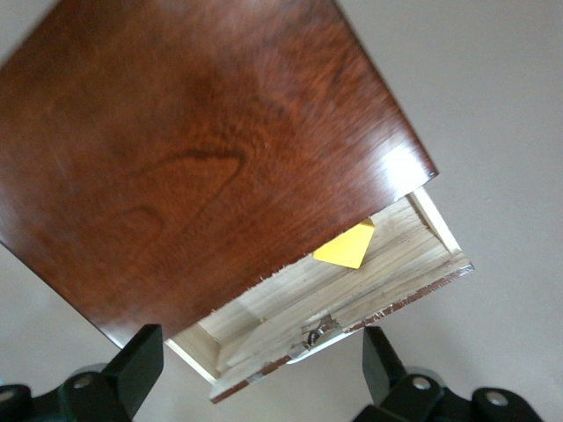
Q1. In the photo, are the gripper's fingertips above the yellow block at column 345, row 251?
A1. No

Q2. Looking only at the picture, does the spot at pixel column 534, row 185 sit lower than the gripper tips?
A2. No

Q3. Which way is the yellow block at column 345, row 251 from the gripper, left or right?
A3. Right

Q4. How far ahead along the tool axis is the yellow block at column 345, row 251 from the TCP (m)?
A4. 0.168 metres

